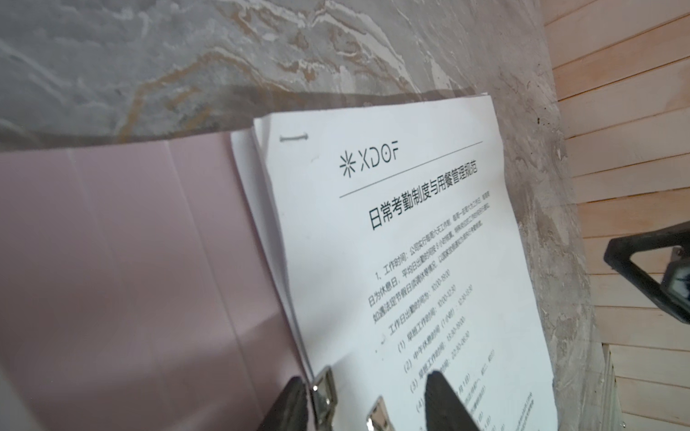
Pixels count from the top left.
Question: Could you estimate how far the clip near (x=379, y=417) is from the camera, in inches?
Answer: 4.8 in

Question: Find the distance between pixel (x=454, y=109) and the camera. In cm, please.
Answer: 20.1 cm

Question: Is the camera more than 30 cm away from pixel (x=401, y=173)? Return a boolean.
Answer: false

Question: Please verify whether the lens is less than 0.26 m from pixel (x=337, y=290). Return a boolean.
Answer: true

